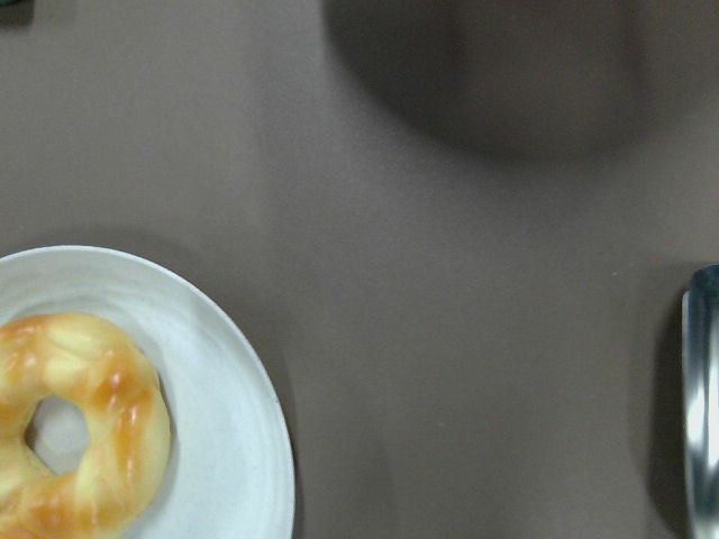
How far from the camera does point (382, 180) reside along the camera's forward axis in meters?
0.240

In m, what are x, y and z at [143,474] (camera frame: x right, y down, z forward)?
(-0.091, 0.086, 0.216)

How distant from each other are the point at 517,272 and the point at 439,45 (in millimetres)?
111

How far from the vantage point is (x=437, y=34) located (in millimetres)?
242

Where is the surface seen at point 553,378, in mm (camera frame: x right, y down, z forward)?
(84, 48, 226)

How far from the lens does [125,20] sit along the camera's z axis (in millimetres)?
260

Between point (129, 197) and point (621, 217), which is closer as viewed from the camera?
point (621, 217)

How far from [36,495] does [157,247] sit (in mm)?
116

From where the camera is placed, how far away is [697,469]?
18.4cm

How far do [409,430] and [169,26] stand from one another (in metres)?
0.226

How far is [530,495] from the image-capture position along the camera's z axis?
0.223 m

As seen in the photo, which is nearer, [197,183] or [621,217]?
[621,217]

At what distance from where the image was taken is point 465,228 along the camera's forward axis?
23.4 cm

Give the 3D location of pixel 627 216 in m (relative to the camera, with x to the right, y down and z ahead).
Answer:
(0.117, -0.023, 0.227)

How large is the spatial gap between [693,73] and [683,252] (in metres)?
0.080

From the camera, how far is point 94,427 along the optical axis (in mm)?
215

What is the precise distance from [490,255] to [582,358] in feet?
0.195

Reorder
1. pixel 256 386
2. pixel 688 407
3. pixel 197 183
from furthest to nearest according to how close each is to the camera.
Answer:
1. pixel 197 183
2. pixel 256 386
3. pixel 688 407

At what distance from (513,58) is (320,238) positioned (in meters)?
0.121

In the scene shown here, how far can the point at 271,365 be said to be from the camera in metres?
0.241

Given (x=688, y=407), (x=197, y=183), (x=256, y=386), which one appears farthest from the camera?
(x=197, y=183)

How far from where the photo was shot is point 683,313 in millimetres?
204
